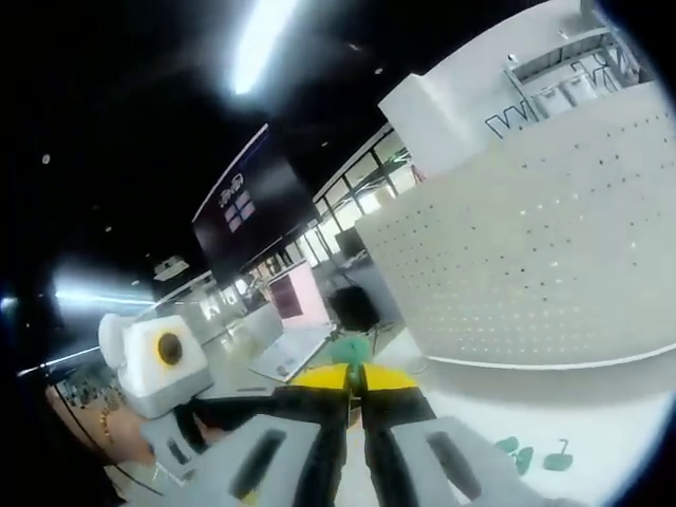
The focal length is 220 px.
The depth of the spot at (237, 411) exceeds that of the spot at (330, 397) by 5.0 centimeters.
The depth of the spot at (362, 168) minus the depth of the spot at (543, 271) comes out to 420.5 centimeters.
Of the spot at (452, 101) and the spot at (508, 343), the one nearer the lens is the spot at (508, 343).
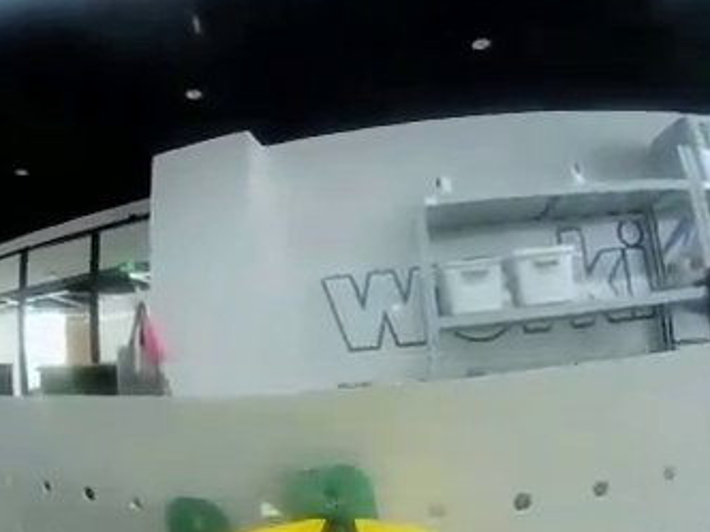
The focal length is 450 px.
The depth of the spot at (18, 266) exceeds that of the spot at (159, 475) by 379.7 centimeters.
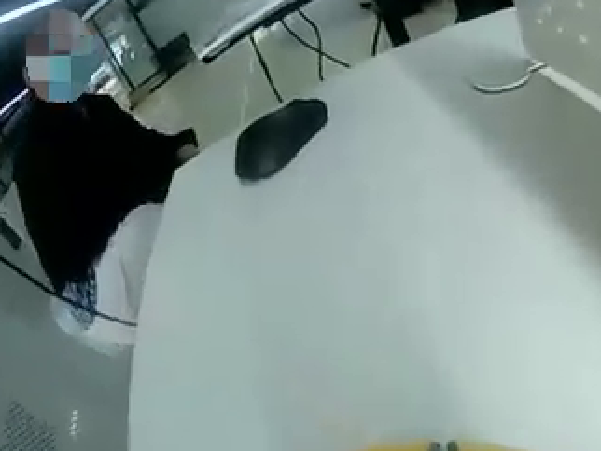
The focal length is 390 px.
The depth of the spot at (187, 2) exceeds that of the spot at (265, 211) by 509.4 centimeters.
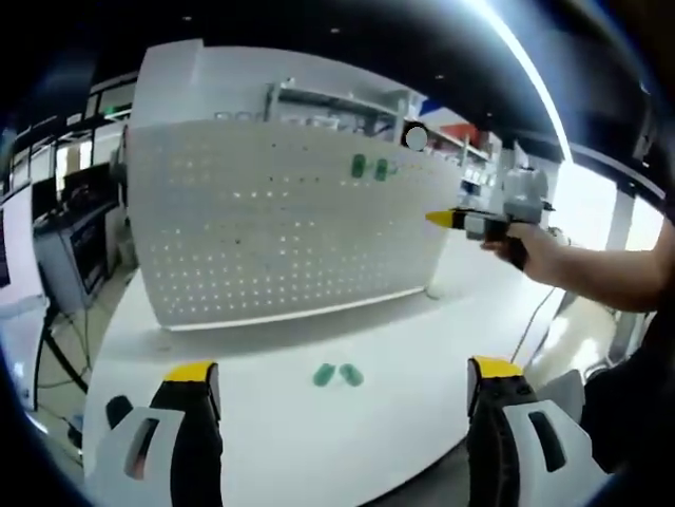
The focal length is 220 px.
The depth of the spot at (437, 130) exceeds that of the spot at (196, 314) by 234.4 centimeters.
